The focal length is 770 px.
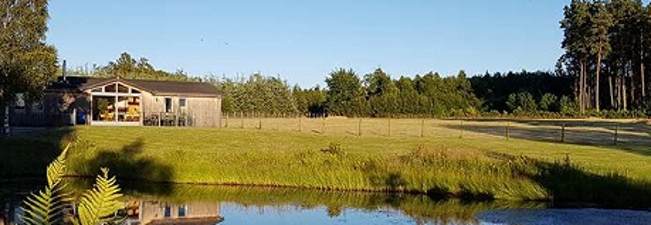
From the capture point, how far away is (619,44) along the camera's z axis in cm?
7371

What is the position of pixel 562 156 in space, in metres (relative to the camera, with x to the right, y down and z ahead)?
(8.92, 1.66, 28.87)

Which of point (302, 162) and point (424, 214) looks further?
point (302, 162)

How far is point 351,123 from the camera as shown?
2485 inches

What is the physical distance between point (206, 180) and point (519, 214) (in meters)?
10.8

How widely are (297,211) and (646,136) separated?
2978 cm

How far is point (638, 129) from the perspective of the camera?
167ft

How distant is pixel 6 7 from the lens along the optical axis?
3401cm

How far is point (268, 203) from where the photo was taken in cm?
2188

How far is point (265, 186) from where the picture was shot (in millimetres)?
25345

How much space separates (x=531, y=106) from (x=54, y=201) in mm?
79280

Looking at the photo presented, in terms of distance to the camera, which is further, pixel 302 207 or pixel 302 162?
pixel 302 162

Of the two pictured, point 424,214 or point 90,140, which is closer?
point 424,214

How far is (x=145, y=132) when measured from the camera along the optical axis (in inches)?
1542

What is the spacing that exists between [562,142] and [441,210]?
1945cm

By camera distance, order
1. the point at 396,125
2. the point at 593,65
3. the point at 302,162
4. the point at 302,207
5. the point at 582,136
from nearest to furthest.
the point at 302,207 < the point at 302,162 < the point at 582,136 < the point at 396,125 < the point at 593,65

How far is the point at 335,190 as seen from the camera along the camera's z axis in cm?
2468

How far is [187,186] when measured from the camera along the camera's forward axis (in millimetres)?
25343

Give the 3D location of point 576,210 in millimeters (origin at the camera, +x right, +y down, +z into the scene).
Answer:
(6725, 2622, 20503)

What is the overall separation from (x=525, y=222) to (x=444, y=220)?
78.3 inches

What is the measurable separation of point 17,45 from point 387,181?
18.7m

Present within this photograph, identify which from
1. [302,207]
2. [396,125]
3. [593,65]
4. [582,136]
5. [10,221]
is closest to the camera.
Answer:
[10,221]

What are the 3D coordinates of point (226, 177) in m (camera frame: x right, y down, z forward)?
(-3.35, 2.20, 26.03)
